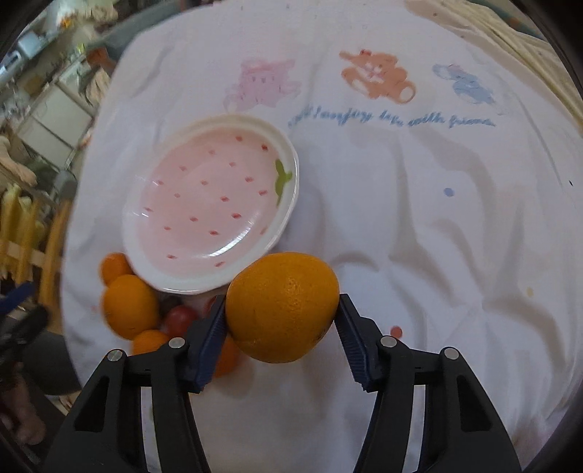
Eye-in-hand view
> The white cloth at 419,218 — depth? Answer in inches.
6.3 inches
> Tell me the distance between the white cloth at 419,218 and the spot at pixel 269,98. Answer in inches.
9.0 inches
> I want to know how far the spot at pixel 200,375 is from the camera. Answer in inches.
2.5 inches
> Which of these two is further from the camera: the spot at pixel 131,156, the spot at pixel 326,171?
the spot at pixel 131,156
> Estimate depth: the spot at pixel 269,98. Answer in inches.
9.8 inches
